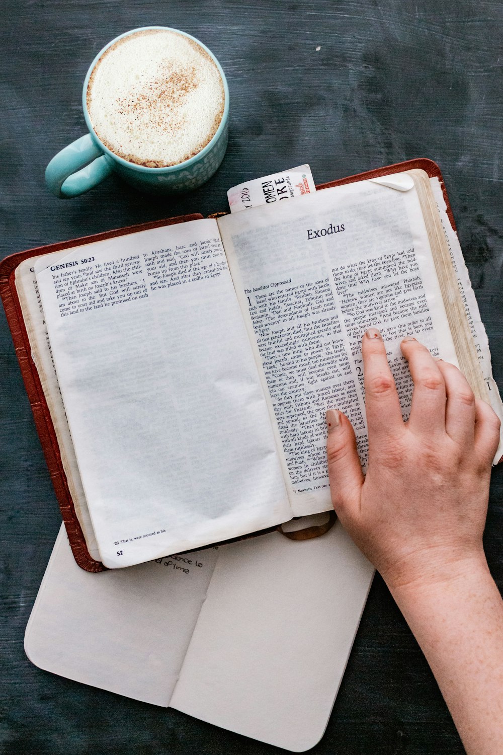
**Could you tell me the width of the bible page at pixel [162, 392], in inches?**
5.1 inches

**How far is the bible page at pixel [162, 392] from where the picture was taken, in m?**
0.459 metres

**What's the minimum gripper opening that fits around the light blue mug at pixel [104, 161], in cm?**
11.3 centimetres

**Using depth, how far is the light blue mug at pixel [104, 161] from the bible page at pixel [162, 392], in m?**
0.152 metres

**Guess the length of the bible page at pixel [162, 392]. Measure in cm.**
21.4 centimetres

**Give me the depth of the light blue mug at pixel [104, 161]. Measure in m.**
0.418 metres

